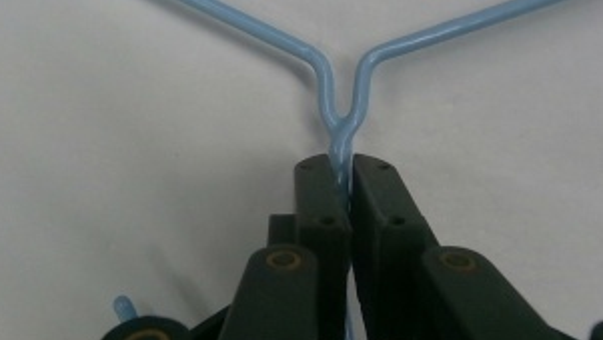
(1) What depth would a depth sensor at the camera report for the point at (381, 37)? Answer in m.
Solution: 0.122
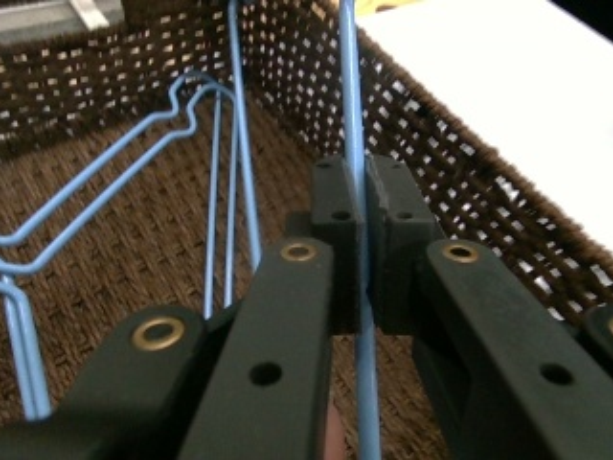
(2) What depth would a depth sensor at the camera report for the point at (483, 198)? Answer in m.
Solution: 0.202
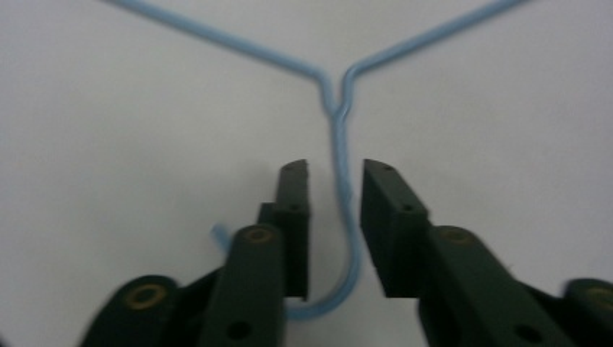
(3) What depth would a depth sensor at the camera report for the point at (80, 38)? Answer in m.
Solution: 0.141
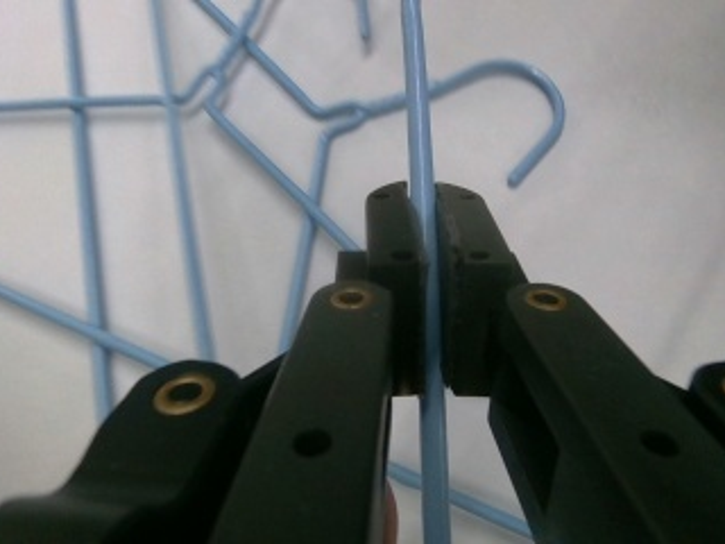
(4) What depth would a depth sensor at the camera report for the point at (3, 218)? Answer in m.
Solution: 0.206
